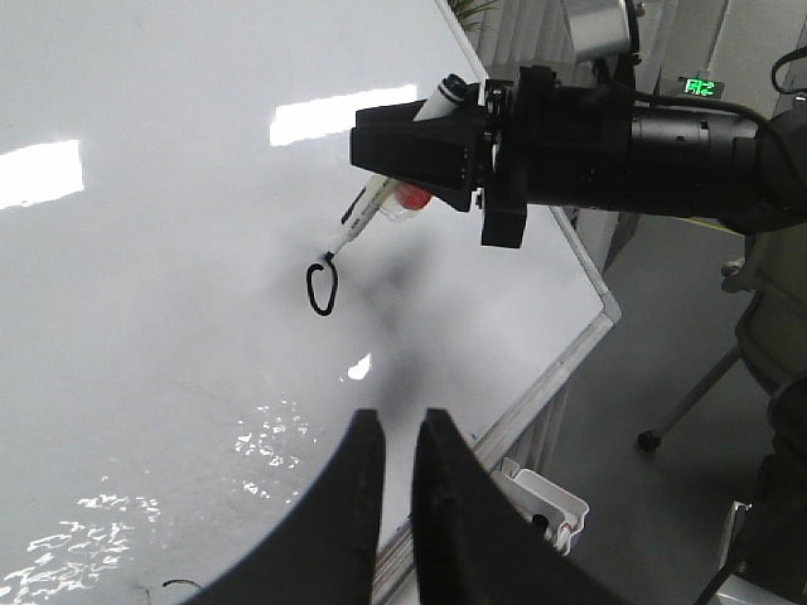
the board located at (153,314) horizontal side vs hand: left
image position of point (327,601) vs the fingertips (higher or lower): lower
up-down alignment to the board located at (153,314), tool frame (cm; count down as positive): 5.1
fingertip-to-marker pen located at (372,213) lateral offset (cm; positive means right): -1.5
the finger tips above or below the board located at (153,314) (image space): below
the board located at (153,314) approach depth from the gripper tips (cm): 18.0
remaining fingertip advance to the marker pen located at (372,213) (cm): 26.6
